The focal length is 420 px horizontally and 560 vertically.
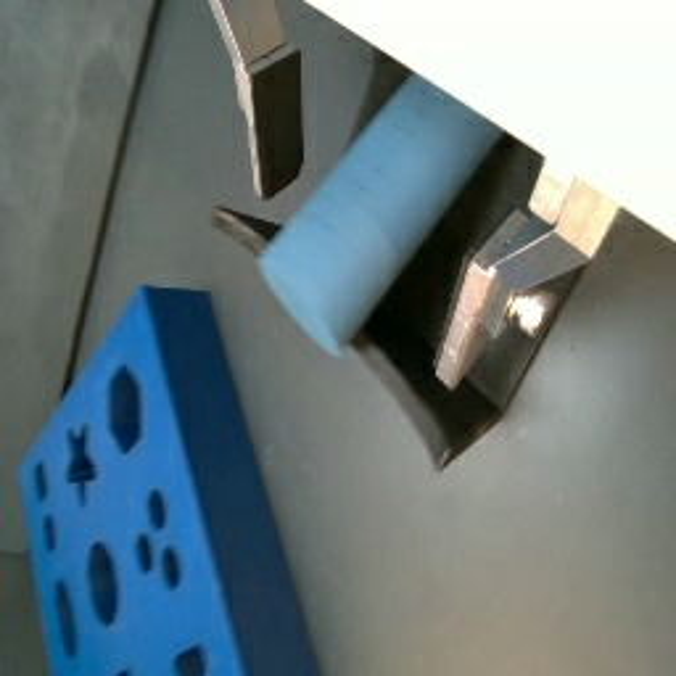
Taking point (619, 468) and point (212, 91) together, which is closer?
point (619, 468)

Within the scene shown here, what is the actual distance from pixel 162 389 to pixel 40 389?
24.9 centimetres

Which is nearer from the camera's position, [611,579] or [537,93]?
[537,93]

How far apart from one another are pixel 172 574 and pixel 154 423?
2.68 inches

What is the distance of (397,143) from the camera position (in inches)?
5.77

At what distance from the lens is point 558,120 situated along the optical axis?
0.066m

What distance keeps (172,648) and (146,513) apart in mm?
60

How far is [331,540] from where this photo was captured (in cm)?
23.4

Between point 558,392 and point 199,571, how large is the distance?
7.47 inches

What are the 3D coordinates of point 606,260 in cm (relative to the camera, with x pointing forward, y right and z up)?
(15.9, 10.7, 2.4)

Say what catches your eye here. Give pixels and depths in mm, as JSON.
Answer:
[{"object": "fixture", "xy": [437, 397], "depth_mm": 145}]

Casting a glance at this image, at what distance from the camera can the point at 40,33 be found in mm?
306

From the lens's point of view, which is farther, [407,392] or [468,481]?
[468,481]

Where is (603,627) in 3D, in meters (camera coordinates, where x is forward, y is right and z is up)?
(0.160, 0.107, -0.084)

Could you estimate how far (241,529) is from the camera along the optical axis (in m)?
0.238

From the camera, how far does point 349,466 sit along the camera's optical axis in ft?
0.744

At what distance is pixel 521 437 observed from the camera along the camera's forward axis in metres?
0.177

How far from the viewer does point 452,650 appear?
0.195 metres
